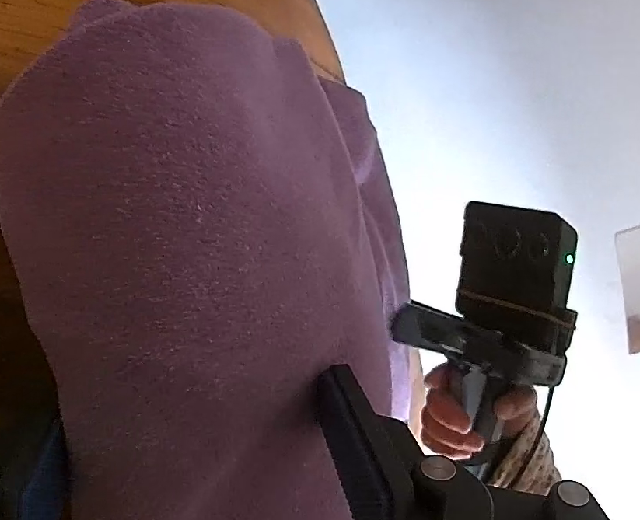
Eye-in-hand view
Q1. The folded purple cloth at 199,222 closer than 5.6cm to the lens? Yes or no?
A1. No.

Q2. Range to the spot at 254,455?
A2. 10.7cm.

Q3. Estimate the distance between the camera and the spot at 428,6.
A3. 134.7cm.

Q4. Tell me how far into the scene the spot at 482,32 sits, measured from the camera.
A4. 132.0cm.

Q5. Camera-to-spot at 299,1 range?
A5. 41.7cm.

